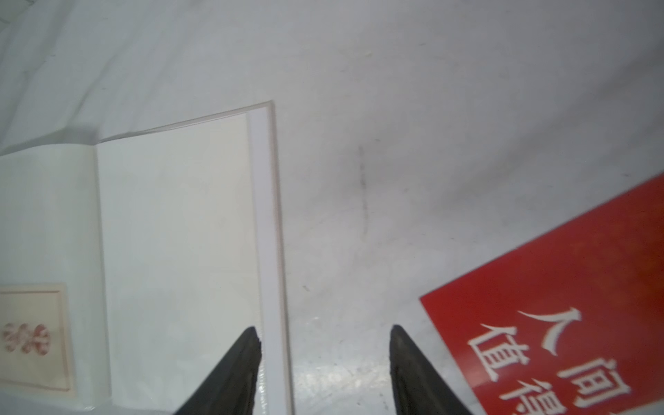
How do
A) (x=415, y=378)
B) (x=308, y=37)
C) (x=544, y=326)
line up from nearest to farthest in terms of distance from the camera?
(x=415, y=378)
(x=544, y=326)
(x=308, y=37)

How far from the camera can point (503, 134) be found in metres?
0.14

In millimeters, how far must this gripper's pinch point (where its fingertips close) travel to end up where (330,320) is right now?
76

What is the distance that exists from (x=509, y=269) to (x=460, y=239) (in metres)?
0.03

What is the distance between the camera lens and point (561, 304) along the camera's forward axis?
0.426 ft

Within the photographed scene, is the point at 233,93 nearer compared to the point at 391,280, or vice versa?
the point at 391,280

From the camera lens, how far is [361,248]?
161mm

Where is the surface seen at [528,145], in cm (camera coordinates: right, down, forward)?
(11.9, -3.4, 13.4)

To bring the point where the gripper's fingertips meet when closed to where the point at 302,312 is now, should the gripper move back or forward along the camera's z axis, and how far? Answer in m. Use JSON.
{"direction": "forward", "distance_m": 0.077}

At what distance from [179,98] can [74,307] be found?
0.20 m

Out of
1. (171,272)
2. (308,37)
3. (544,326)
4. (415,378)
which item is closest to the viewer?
(415,378)

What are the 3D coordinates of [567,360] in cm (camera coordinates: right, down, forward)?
(13.7, 7.9, 12.9)

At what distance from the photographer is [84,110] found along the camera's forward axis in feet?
0.79

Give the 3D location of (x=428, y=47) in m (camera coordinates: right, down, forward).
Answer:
(0.068, -0.095, 0.149)

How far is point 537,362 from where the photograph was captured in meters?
0.13

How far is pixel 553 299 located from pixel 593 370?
0.04 m

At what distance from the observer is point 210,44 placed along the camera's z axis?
19.6 cm

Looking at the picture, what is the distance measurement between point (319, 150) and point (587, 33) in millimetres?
161

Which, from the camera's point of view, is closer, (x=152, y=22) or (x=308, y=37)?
(x=308, y=37)

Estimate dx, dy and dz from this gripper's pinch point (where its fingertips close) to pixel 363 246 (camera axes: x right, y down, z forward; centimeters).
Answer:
(2.8, -2.6, 6.5)

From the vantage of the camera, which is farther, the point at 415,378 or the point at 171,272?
the point at 171,272

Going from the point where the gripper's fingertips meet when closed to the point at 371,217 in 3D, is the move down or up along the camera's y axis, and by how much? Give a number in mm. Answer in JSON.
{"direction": "up", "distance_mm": 45}

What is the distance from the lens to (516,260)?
136mm

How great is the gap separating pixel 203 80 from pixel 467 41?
0.651 feet

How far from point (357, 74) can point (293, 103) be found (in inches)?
1.94

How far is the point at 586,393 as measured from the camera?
0.13 meters

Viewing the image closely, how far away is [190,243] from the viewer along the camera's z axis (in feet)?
0.65
